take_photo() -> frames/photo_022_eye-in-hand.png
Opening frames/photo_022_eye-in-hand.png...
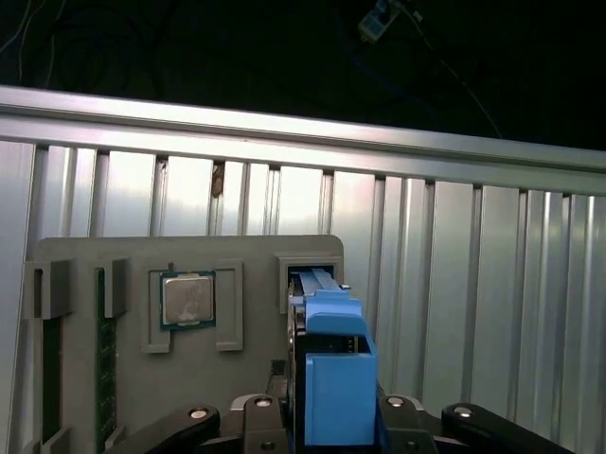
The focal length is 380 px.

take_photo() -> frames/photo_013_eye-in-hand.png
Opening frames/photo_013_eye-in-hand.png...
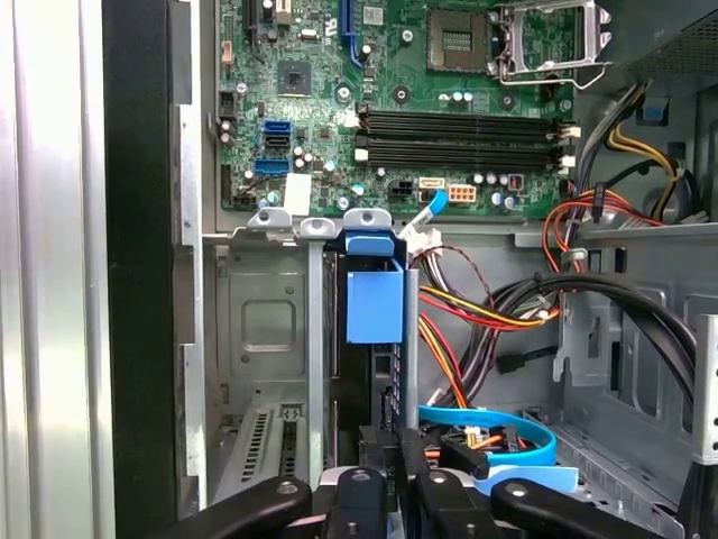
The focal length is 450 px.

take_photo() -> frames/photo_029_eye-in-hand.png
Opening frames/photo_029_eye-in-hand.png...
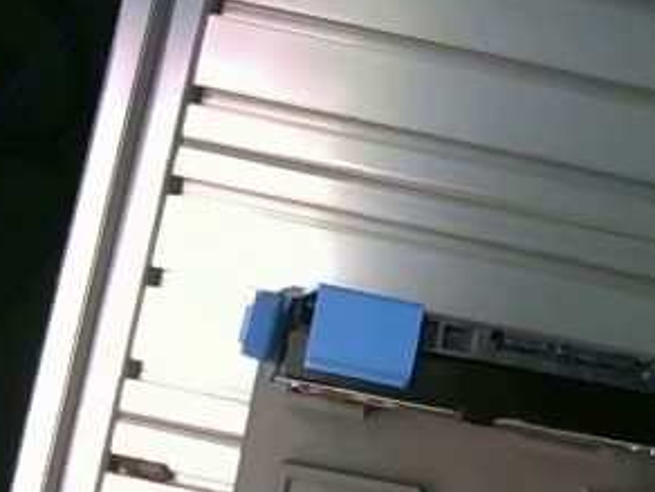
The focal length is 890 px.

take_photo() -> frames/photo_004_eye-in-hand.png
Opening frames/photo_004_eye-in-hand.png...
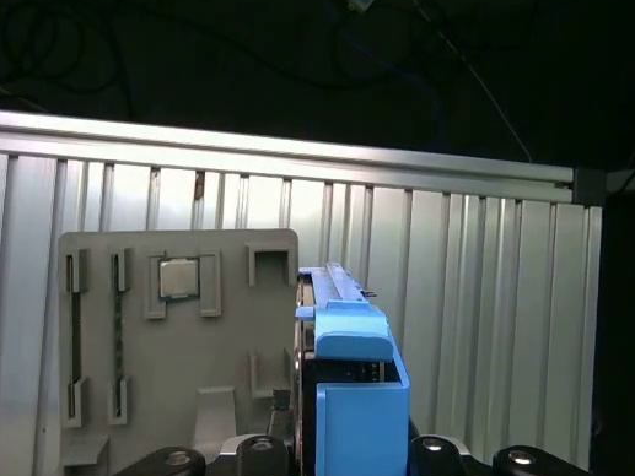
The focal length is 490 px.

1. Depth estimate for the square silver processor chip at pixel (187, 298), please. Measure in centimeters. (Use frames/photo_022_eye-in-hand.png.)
24.7 cm
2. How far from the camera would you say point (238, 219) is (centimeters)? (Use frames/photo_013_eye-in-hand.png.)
29.7 cm
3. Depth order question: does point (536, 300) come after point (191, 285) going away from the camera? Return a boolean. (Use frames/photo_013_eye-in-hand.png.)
true
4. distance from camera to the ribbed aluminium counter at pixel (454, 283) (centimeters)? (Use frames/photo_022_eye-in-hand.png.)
29.0 cm
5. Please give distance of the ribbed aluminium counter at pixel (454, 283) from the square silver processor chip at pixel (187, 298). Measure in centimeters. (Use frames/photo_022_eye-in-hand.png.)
19.9 cm
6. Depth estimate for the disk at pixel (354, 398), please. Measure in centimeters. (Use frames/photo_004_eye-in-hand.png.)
10.7 cm
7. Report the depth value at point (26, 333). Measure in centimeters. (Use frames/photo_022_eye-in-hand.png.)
25.0 cm
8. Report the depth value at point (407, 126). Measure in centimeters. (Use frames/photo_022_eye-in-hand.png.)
115.1 cm
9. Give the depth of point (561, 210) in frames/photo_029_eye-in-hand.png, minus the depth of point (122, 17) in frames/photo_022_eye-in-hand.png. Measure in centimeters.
-67.8 cm
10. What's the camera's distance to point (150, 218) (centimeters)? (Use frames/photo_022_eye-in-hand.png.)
26.2 cm
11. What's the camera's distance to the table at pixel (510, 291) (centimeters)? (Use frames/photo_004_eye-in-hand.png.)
49.9 cm
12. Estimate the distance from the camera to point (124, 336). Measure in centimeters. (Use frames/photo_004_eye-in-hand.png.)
42.1 cm
